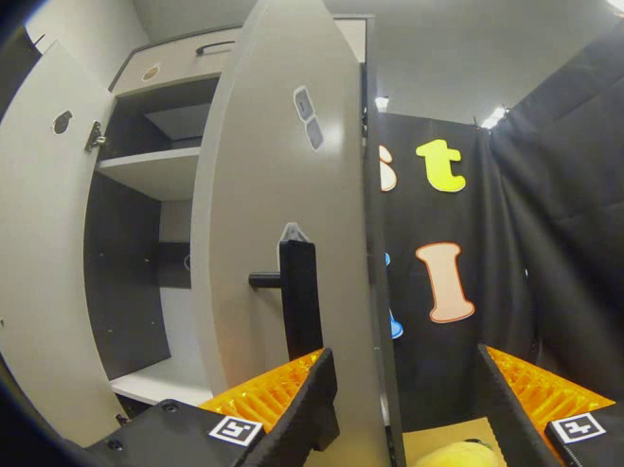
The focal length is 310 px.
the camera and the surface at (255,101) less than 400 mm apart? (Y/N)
Y
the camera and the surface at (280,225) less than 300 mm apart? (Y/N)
Y
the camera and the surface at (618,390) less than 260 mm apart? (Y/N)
N
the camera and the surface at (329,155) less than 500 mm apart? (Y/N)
Y
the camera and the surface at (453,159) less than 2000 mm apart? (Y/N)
Y
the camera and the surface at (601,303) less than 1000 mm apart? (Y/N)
Y
